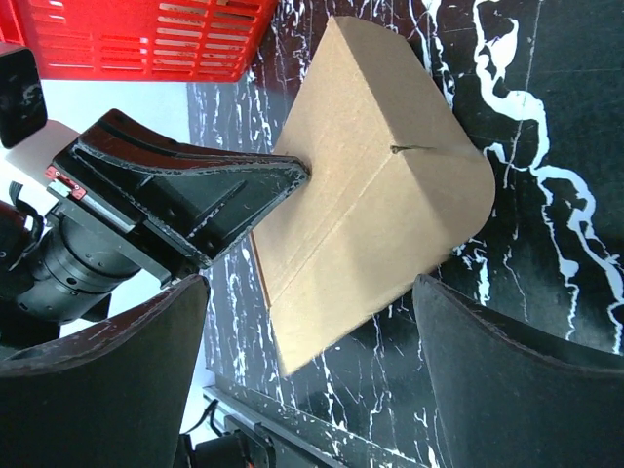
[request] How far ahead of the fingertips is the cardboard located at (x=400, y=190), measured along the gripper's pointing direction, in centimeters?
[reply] about 3.7 cm
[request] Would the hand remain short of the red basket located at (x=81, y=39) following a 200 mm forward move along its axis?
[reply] yes
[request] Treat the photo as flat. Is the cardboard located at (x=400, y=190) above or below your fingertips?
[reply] above
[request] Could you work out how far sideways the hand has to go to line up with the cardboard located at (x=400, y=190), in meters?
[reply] 0.037 m right
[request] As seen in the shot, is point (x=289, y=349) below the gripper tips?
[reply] yes
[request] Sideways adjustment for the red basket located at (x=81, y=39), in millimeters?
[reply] 217 mm left
